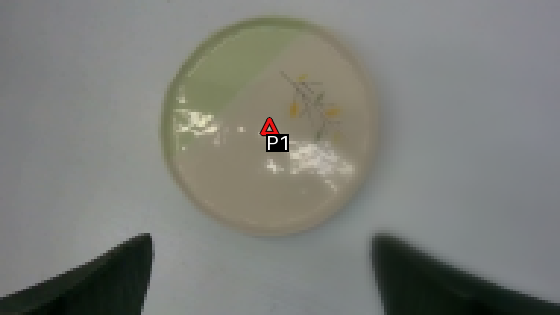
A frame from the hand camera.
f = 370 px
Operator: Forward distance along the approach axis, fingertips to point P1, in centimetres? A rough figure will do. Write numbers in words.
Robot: Twenty-two centimetres.
